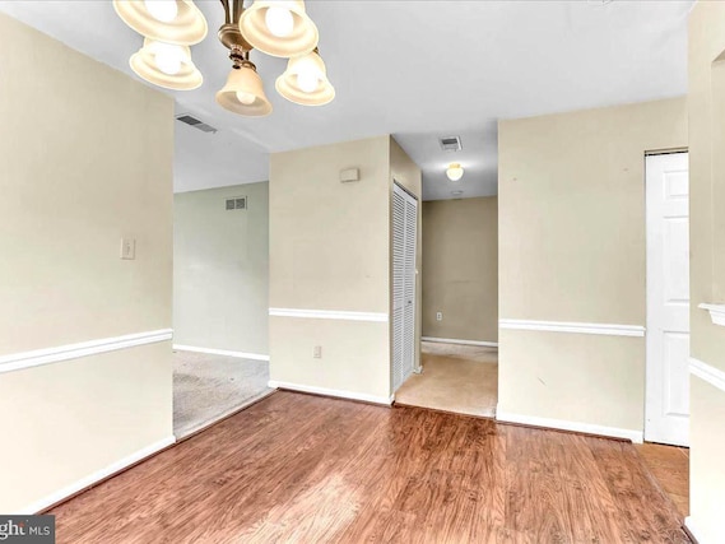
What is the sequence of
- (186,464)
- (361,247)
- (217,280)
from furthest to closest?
1. (217,280)
2. (361,247)
3. (186,464)

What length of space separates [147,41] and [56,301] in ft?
4.57

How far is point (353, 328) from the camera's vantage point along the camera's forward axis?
314 centimetres

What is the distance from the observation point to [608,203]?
7.78ft

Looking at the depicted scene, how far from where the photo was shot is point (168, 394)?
2366mm

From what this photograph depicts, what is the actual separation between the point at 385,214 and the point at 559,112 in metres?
1.57

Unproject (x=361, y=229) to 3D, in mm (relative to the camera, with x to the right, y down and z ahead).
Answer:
(-6, -393, 3094)

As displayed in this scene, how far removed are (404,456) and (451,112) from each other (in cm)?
253

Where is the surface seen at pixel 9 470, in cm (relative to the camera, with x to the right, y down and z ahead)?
(-164, 93, 161)

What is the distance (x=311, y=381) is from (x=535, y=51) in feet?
10.2

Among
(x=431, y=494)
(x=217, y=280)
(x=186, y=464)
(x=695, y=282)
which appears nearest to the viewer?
(x=695, y=282)

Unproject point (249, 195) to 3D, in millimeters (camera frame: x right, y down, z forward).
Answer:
(-1572, -1066, 4677)

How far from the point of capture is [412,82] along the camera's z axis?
214 cm

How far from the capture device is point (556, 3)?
148 cm

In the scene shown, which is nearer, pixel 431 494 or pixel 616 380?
pixel 431 494

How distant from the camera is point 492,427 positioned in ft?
8.42

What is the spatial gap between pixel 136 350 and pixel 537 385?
2.87 m

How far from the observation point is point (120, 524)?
1.62m

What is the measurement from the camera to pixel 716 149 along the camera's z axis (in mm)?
1351

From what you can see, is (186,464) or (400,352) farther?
(400,352)

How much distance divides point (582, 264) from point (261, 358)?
3901 mm

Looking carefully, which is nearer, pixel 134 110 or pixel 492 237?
pixel 134 110

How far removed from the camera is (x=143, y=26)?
1116mm
